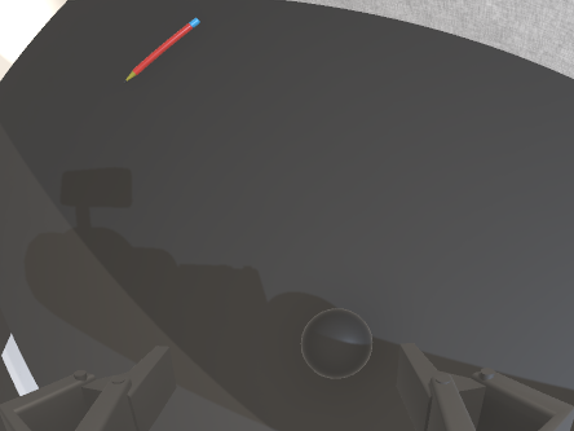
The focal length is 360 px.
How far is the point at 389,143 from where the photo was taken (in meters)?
0.27

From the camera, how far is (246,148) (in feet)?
1.03

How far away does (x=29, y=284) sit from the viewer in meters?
0.36

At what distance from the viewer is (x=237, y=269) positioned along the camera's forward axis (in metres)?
0.27

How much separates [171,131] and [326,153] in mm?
173

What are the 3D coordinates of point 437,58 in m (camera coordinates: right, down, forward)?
(0.134, -0.140, 0.284)

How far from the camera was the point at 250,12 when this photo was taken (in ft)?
1.31

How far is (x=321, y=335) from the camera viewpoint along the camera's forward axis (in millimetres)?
191

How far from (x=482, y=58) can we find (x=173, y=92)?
1.062ft

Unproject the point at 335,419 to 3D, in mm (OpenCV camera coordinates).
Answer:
(31, 132, 207)

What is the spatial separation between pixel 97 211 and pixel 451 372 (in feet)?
1.18

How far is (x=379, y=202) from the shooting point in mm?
254

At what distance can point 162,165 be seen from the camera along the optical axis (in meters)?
0.34
